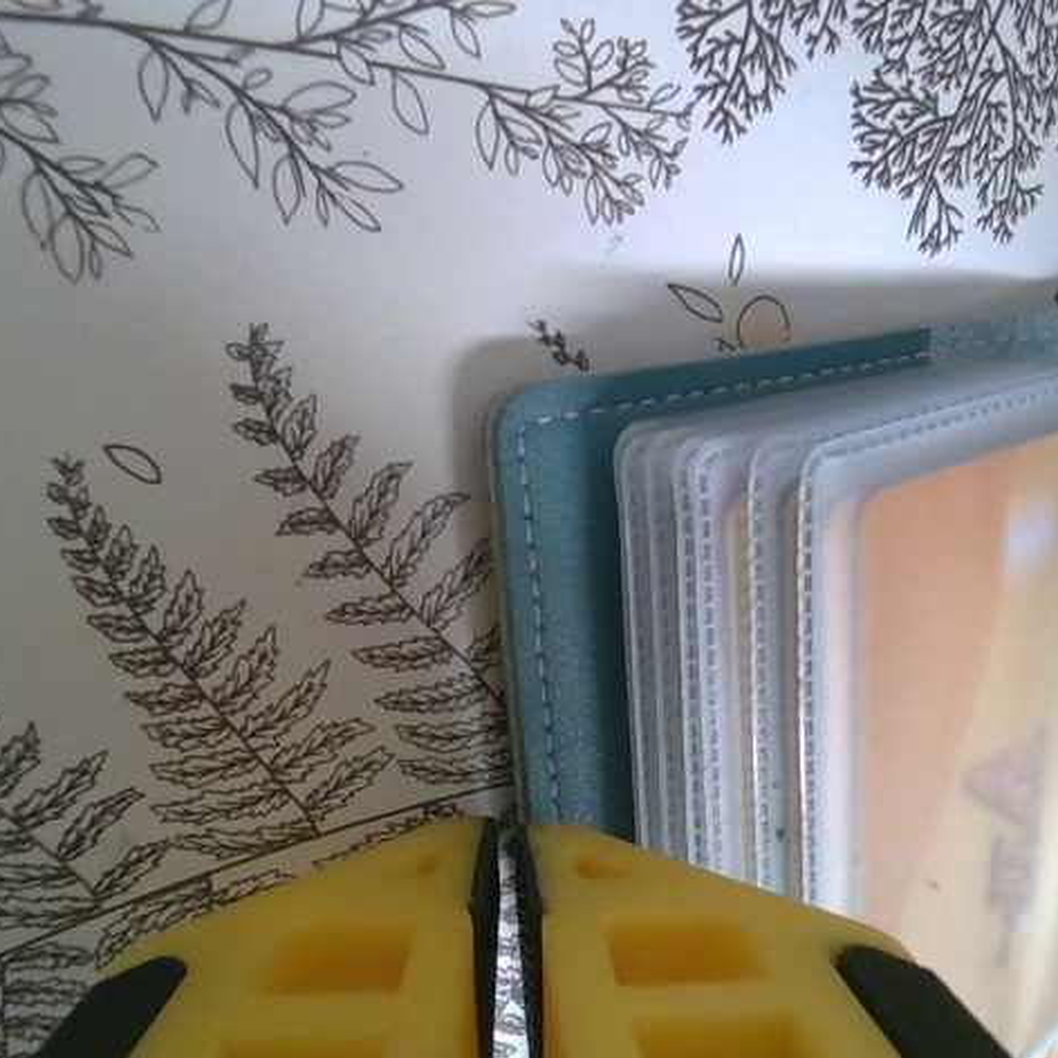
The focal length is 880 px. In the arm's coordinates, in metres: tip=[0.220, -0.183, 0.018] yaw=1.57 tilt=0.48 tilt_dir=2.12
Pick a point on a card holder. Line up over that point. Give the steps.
Card holder: at (554, 604)
Where the gripper would land: (490, 831)
Error right in the picture ~ 0.005 m
Error up in the picture ~ 0.028 m
Picture right, in the arm's axes = (cos(yaw), sin(yaw)) = (cos(1.57), sin(1.57)) = (0.001, 1.000)
Picture up, in the arm's axes = (-sin(yaw), cos(yaw)) = (-1.000, 0.001)
Move = error right * picture right + error up * picture up = 0.005 * (0.001, 1.000) + 0.028 * (-1.000, 0.001) = (-0.028, 0.005) m
New position = tip + move = (0.220, -0.183) + (-0.028, 0.005) = (0.192, -0.178) m
Length of the move = sqrt((-0.028)**2 + 0.005**2) = 0.028 m
Lined up to begin with (within 0.02 m)? 0.028 >= 0.02, so no
